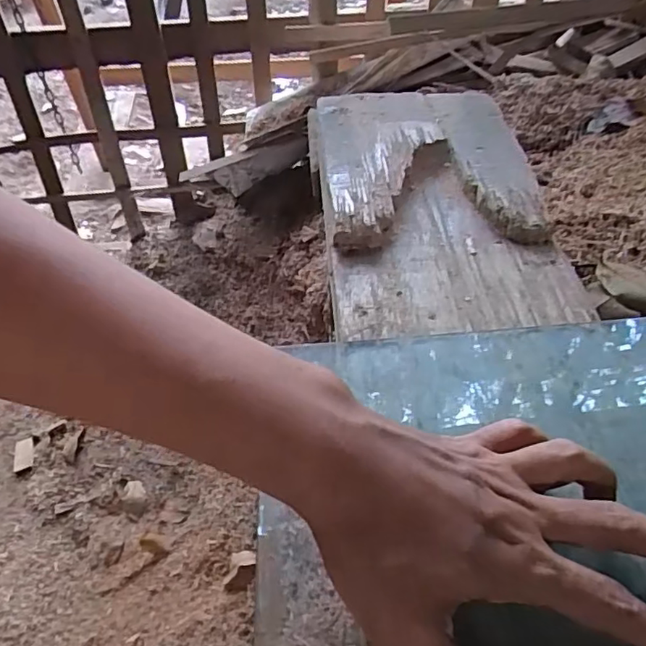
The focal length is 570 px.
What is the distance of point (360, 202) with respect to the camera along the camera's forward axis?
445mm

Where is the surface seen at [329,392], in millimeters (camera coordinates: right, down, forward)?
(3, 30, 240)

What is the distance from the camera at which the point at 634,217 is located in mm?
541

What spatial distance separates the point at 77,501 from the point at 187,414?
998mm

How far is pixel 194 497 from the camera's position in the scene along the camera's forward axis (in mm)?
1031

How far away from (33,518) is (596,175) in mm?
1102

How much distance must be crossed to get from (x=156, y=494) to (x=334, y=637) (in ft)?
1.40

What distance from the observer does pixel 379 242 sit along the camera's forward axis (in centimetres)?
43.6

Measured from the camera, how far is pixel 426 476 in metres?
0.24

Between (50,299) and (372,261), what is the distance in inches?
10.31

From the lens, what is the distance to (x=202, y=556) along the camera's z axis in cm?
96.3

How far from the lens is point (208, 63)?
3.836 ft

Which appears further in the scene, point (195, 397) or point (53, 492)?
point (53, 492)

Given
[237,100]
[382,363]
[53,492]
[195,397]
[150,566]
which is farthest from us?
[237,100]

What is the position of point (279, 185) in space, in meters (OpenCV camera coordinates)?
(-0.093, -0.297, 1.217)

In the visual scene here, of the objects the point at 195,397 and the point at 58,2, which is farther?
the point at 58,2

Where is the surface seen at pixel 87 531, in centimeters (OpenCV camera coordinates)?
(-42.9, 38.0, 103.3)

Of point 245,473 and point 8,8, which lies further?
point 8,8

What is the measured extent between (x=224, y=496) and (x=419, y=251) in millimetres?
720

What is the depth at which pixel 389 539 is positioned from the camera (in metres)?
0.22

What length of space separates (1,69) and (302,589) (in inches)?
46.29

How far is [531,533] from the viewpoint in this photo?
23.9 cm

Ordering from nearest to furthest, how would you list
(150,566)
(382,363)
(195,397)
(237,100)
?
(195,397) → (382,363) → (150,566) → (237,100)
